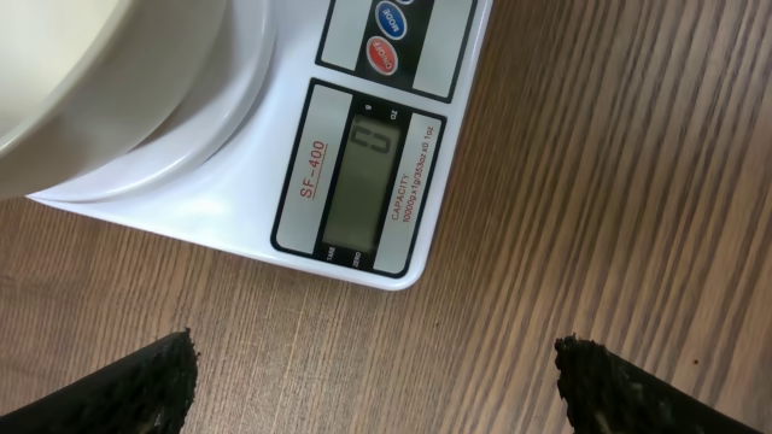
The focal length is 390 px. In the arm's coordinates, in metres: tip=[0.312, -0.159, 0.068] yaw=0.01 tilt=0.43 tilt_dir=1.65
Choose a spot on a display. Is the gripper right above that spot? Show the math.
Display: at (355, 216)
Spot straight below the gripper: (390, 289)
Error right in the picture ~ -0.014 m
Error up in the picture ~ 0.032 m
Picture right, in the arm's axes = (cos(yaw), sin(yaw)) = (cos(0.01), sin(0.01)) = (1.000, 0.010)
Picture up, in the arm's axes = (-sin(yaw), cos(yaw)) = (-0.010, 1.000)
Move = error right * picture right + error up * picture up = -0.014 * (1.000, 0.010) + 0.032 * (-0.010, 1.000) = (-0.014, 0.032) m
Target = tip + move = (0.312, -0.159) + (-0.014, 0.032) = (0.298, -0.127) m
Distance to move = sqrt((-0.014)**2 + 0.032**2) = 0.035 m
Lined up (within 0.02 m)? 0.035 >= 0.02, so no
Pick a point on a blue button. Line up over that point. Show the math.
Blue button: at (390, 17)
Spot straight below the gripper: (390, 289)
Error right in the picture ~ -0.001 m
Error up in the picture ~ 0.110 m
Picture right, in the arm's axes = (cos(yaw), sin(yaw)) = (cos(0.01), sin(0.01)) = (1.000, 0.010)
Picture up, in the arm's axes = (-sin(yaw), cos(yaw)) = (-0.010, 1.000)
Move = error right * picture right + error up * picture up = -0.001 * (1.000, 0.010) + 0.110 * (-0.010, 1.000) = (-0.002, 0.110) m
Target = tip + move = (0.312, -0.159) + (-0.002, 0.110) = (0.310, -0.049) m
Distance to move = sqrt((-0.002)**2 + 0.110**2) = 0.110 m
Lined up before moving (within 0.02 m)? 0.110 >= 0.02, so no
